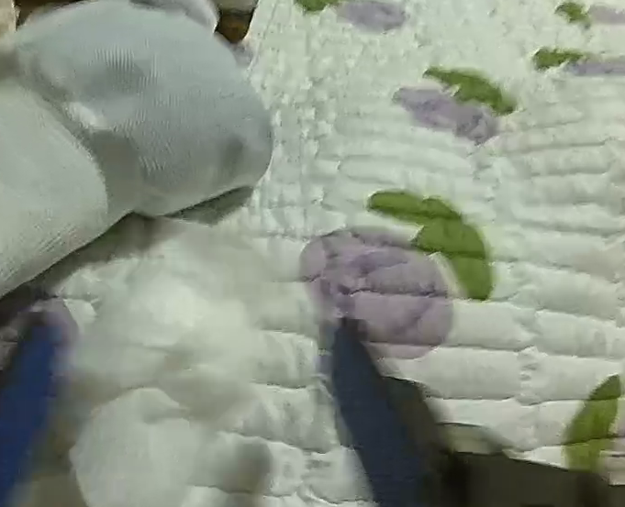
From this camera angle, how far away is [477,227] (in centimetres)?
19.0

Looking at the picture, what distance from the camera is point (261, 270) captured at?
6.36 inches

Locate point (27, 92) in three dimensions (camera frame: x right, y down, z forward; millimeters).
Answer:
(-73, -41, 127)

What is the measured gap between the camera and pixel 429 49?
285 millimetres

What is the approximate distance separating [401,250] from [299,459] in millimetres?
72

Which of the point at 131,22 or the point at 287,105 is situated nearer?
the point at 131,22

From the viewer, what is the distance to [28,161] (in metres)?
0.123

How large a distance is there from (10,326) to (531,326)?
155mm

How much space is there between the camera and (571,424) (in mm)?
160

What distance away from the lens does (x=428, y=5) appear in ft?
1.078

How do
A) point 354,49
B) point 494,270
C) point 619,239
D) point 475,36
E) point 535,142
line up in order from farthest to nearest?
point 475,36 > point 354,49 > point 535,142 > point 619,239 > point 494,270

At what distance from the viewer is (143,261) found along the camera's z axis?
0.502 ft

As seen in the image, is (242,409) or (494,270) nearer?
(242,409)

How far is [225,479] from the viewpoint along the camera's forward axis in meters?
0.129

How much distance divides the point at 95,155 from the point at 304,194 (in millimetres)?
72

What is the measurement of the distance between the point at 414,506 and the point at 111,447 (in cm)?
7.7

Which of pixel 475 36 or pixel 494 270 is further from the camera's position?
pixel 475 36

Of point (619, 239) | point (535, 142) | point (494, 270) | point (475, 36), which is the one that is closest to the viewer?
point (494, 270)

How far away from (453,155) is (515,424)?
0.352 ft

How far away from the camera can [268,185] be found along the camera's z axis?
0.185 meters

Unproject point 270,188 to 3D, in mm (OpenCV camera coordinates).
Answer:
(-14, -21, 184)

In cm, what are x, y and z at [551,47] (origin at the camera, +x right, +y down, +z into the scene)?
(15.1, -11.8, 30.8)

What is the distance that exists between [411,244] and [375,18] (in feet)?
0.595
